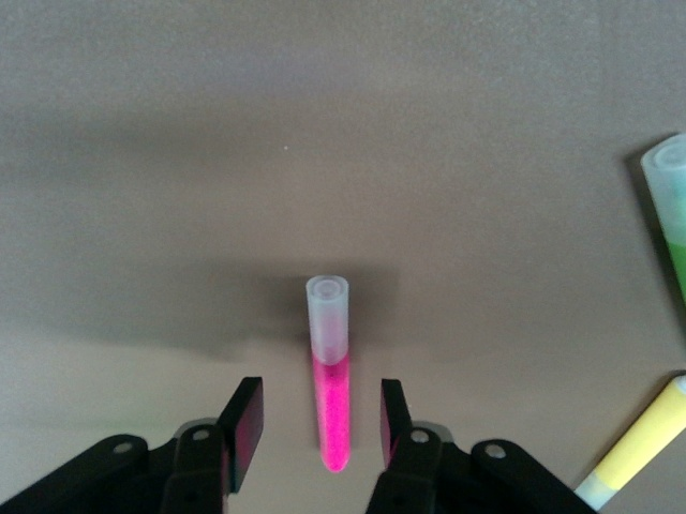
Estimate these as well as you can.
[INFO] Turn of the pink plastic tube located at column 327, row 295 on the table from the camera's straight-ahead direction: 0°
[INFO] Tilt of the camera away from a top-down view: 38°
